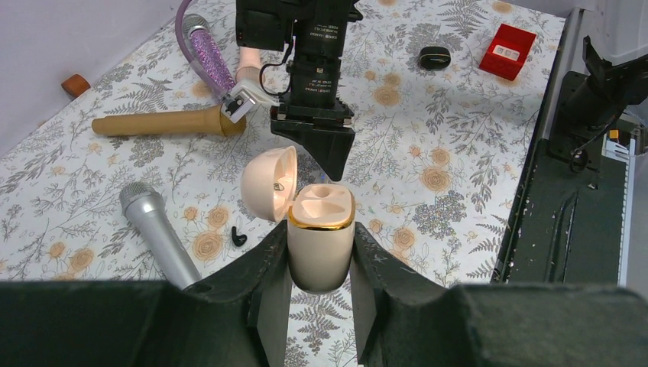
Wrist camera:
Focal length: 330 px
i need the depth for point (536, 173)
47.4 centimeters
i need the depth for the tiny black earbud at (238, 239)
42.0 centimeters
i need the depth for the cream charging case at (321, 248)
10.4 centimeters
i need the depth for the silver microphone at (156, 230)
39.8 centimeters
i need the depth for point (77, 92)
55.6 centimeters
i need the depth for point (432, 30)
64.0 centimeters
